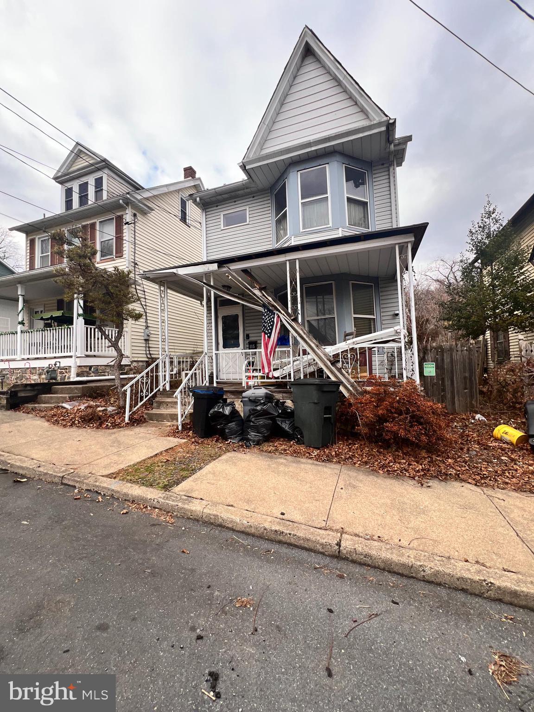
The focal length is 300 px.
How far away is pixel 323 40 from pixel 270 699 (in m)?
13.8

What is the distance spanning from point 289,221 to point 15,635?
9.55 metres

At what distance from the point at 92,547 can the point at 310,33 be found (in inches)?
527

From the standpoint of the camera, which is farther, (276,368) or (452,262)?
(452,262)

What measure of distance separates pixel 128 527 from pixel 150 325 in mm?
11426

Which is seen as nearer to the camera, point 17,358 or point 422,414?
point 422,414

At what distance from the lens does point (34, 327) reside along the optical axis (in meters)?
15.4

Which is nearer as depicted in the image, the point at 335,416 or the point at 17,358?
the point at 335,416

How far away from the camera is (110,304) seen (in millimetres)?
7844

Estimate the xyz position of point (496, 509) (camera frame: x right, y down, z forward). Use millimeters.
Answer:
(2296, 1539, 3027)

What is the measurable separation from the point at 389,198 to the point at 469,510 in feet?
29.0

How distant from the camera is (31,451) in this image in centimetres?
494

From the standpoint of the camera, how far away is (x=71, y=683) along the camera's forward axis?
1.49 meters

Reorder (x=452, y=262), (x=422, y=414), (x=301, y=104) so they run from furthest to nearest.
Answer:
(x=452, y=262)
(x=301, y=104)
(x=422, y=414)

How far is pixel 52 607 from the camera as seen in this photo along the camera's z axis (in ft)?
6.31

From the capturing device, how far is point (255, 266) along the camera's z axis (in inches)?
303

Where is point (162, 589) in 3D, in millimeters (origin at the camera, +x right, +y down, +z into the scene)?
(-719, 1601, 2068)

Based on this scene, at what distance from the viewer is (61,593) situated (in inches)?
80.4

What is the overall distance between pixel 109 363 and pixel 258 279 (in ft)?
22.2

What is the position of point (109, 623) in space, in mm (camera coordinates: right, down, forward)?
(-936, 1588, 1793)

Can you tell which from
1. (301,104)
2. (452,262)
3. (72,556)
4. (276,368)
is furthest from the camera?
(452,262)

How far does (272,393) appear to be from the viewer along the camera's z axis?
6238 millimetres

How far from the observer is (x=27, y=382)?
1116 centimetres
